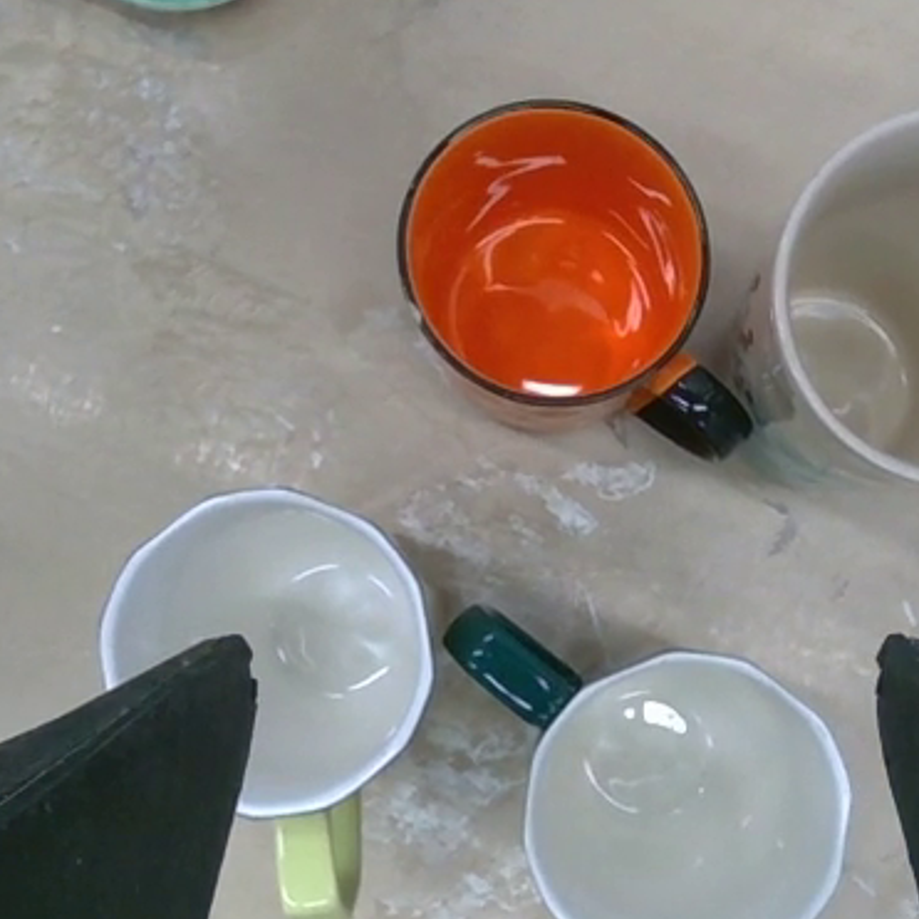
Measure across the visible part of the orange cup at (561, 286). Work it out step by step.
Actual size ≈ 9.3 cm
Opposite edges: (518, 102), (593, 420)
Size in pixels = sqrt((593 - 518)^2 + (420 - 102)^2) = 327 px
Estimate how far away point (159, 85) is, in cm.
38.8
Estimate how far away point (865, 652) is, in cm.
39.0
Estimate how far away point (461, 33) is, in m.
0.393
